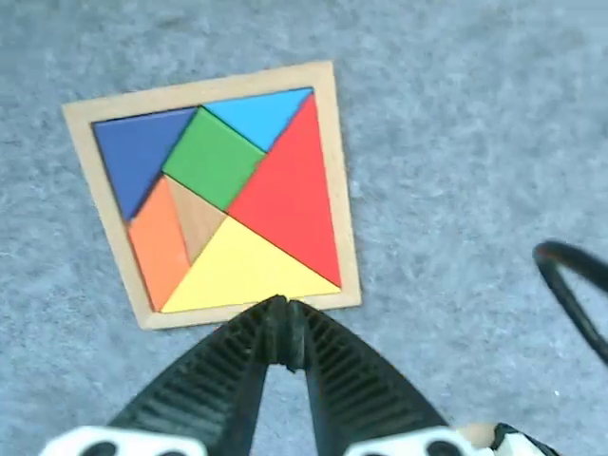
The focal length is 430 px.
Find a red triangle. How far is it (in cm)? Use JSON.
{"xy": [290, 195], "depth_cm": 19.9}
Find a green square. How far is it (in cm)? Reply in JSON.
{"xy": [214, 158], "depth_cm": 19.3}
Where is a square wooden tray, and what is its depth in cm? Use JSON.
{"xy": [342, 171], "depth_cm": 19.5}
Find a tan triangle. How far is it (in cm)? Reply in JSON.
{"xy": [197, 218], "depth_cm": 20.5}
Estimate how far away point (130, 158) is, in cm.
19.6
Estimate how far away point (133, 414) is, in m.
0.08
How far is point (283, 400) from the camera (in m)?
0.26
